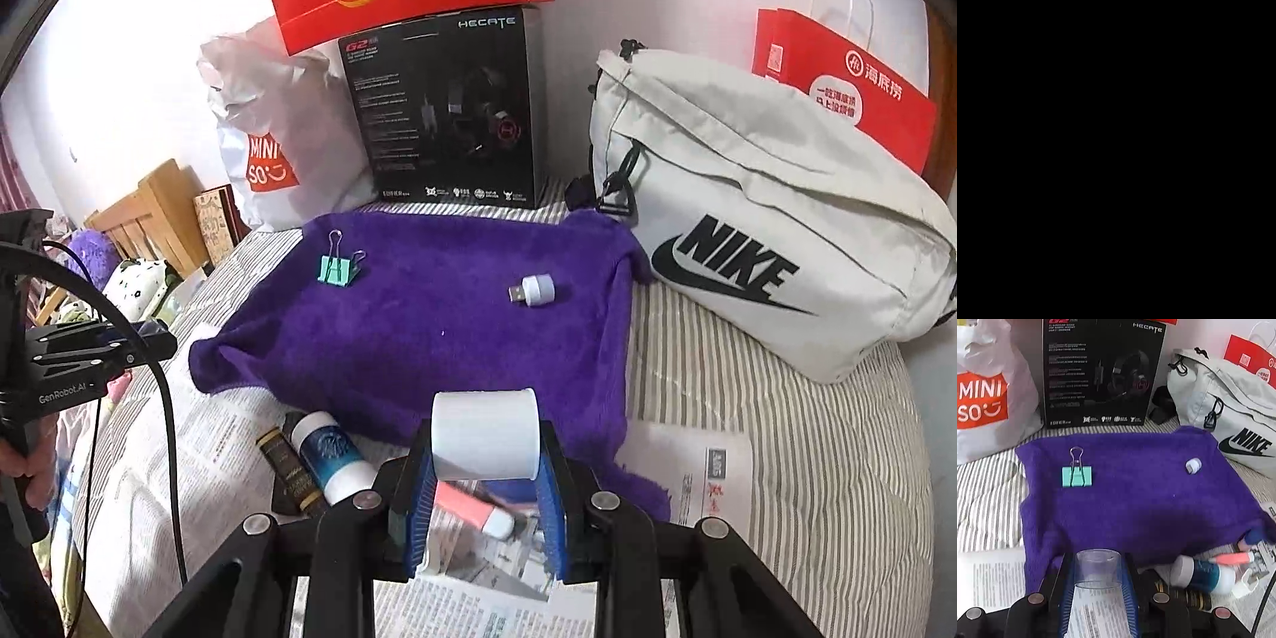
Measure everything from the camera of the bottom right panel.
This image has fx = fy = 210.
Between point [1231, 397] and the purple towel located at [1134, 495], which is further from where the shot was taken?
Point [1231, 397]
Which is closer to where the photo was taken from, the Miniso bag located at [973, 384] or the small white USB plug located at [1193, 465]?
The Miniso bag
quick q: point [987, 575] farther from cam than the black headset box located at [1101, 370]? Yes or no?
No
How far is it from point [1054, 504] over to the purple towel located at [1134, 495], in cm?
11.3 centimetres
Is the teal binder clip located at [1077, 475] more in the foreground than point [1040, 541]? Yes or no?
No
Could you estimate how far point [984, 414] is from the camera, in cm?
24.2 centimetres
